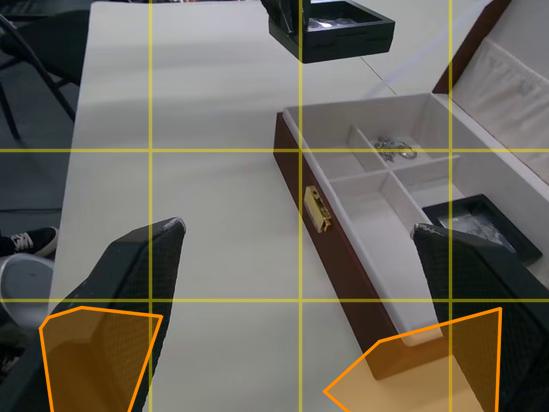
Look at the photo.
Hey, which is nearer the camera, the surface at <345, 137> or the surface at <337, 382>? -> surface at <337, 382>
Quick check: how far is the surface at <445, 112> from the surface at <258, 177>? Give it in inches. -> 7.8
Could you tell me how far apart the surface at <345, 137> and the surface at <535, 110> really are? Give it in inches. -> 6.5
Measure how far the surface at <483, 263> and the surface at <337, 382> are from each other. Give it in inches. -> 6.7
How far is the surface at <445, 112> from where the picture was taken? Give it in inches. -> 13.1
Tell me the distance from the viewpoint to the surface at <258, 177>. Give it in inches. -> 12.8
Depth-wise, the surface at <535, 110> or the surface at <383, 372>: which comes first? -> surface at <383, 372>
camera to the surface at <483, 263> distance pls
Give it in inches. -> 2.8
